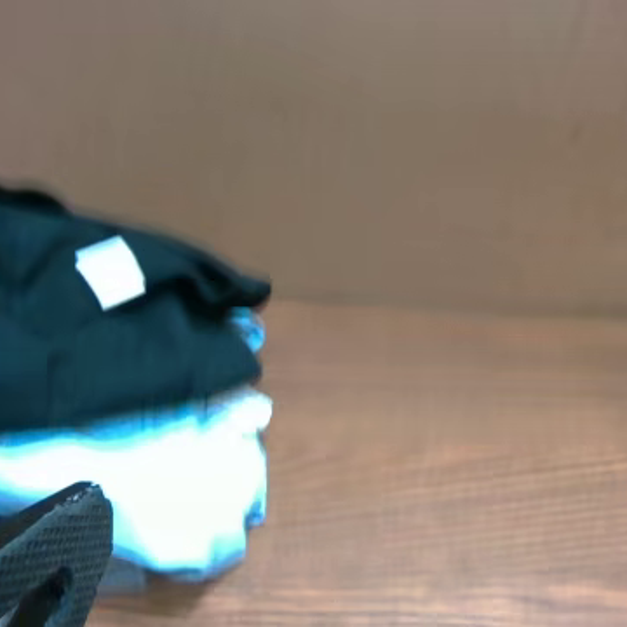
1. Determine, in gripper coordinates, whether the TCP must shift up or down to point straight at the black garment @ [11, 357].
The gripper should go down.
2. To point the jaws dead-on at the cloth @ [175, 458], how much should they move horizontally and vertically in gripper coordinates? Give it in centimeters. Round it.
Go 11 cm to the left and 13 cm down.
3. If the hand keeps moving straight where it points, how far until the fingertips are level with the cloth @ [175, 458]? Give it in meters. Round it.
Around 0.16 m to go.
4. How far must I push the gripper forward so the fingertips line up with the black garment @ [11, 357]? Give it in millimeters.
135 mm in the pointing direction.
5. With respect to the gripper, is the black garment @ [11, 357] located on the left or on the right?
I'd say left.
